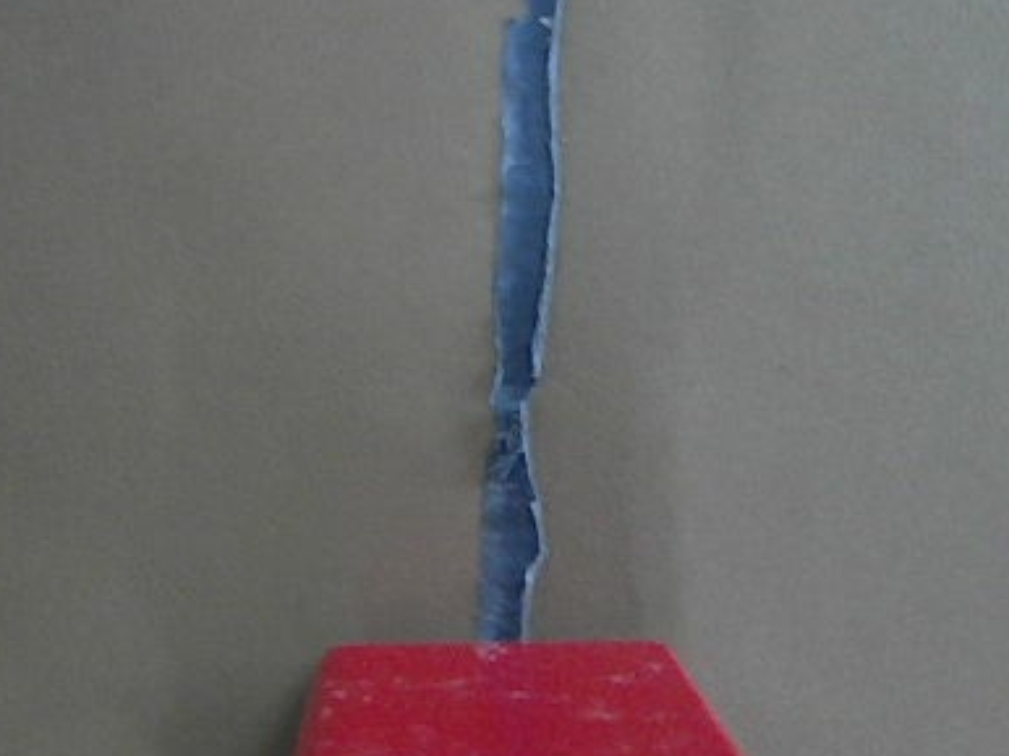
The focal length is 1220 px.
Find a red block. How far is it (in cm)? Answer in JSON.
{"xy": [521, 736], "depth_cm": 13.7}
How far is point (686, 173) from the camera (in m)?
0.18
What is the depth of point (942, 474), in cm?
18.3
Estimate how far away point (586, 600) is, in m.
0.18
